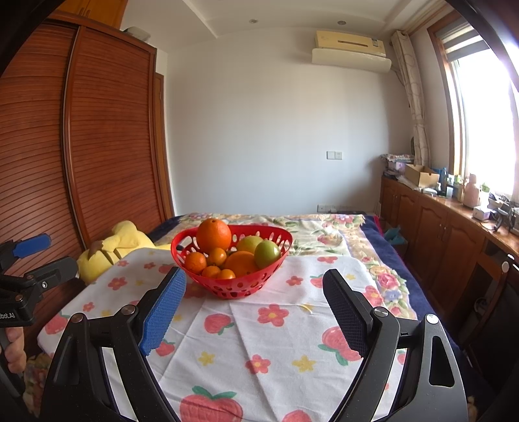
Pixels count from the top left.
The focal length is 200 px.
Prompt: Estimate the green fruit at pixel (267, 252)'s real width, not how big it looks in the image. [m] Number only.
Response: 0.047

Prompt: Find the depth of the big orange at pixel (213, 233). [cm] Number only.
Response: 40.3

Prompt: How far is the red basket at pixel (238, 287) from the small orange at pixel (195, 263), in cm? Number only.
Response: 9.7

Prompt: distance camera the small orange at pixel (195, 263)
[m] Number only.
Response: 0.353

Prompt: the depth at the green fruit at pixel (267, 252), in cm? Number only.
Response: 34.0

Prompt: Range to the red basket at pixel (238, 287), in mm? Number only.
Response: 316

